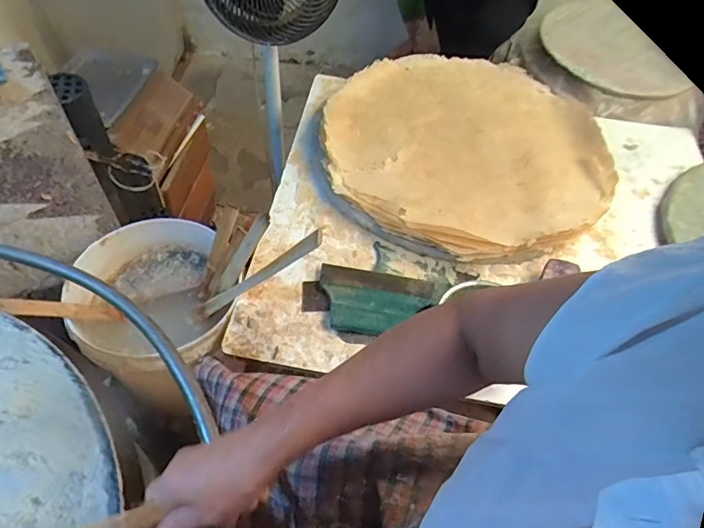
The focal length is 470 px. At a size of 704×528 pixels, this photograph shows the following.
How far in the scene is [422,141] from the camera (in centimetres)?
101.6

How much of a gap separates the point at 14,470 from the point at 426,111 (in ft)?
3.173

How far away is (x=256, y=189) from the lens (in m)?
1.919

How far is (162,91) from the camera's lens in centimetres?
131.0

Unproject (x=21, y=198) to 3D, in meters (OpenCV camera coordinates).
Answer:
(-0.587, -0.116, 0.835)

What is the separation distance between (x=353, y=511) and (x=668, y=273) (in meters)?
0.461

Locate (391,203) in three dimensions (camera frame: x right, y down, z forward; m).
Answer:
(0.073, -0.112, 0.872)

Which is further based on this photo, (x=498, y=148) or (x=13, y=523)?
(x=498, y=148)

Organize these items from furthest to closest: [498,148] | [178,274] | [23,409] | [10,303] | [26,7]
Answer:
[26,7] → [498,148] → [178,274] → [10,303] → [23,409]

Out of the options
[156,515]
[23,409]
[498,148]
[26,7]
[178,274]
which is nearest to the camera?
[156,515]

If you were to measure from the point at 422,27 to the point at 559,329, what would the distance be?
6.650 ft

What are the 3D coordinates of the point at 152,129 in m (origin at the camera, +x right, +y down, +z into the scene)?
(-0.549, -0.369, 1.294)

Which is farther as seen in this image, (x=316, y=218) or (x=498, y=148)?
(x=498, y=148)

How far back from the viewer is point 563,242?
88.2cm

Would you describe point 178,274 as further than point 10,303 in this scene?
Yes

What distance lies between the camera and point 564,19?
5.899 ft

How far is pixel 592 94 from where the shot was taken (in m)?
1.745

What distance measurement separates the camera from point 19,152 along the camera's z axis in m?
0.790

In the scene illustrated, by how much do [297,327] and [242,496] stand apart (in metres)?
0.398

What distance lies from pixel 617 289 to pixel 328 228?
2.230 feet

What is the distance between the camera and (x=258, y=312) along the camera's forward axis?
772mm

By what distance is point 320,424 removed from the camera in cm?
38.6

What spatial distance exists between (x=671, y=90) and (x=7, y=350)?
2.076 meters
